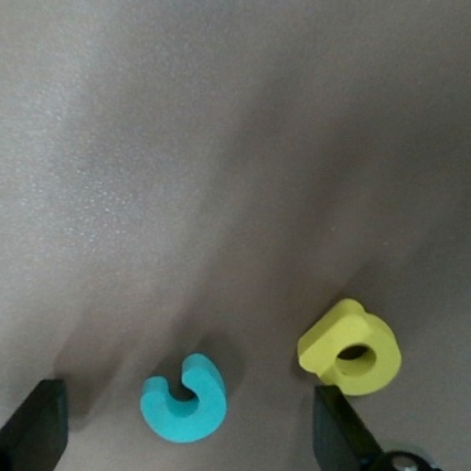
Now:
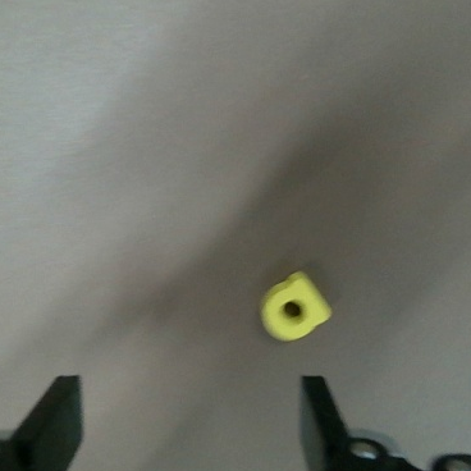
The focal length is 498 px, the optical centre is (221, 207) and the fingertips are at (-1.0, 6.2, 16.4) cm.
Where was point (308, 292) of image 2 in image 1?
[370, 330]
